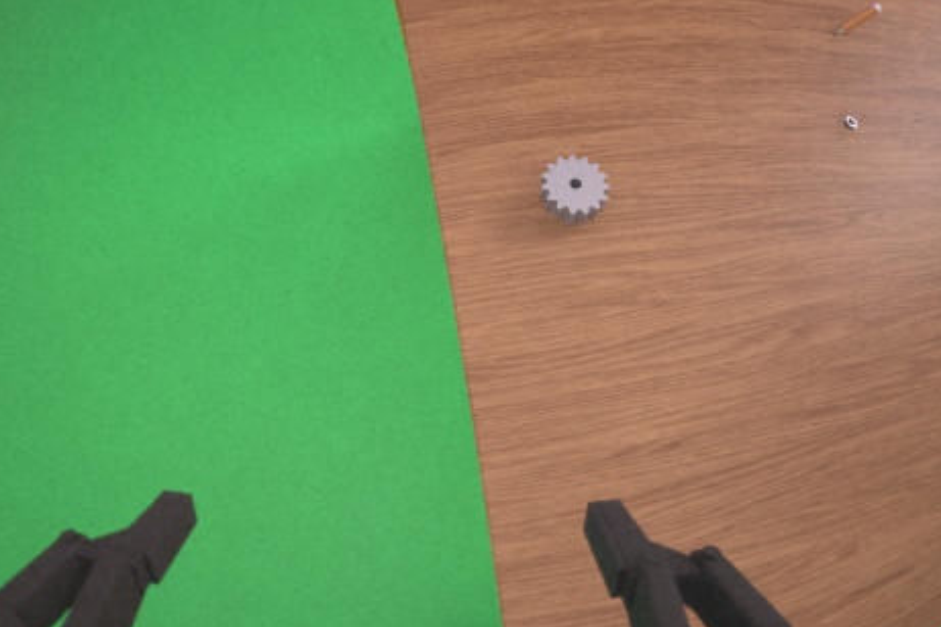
Relative to the hand, does the gear at [574, 190] fall on the left or right?
Right
Relative to the hand, does point [705, 199] fall on the left or right?
Right
Relative to the hand, does point [519, 115] fall on the left or right?
Right
how much further forward from fingertips to the gear at [574, 190]
A rough figure will do.
Roughly 8 in
If the hand keeps moving straight where it points, how far until the fingertips are level with point [519, 115]? A rough figure will do.
Roughly 10 in
How much do I need to move up or down, in my own frame, to center the gripper on the gear at [574, 190]? A rough figure will do.
Up by 3 in
